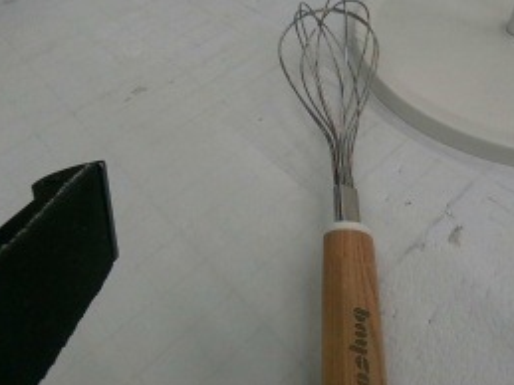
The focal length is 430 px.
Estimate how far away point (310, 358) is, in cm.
16.0
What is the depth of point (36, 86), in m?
0.282
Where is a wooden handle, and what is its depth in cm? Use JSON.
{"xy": [352, 330], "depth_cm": 14.4}
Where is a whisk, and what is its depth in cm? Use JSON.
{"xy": [328, 50], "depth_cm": 28.5}
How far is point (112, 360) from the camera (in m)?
0.164
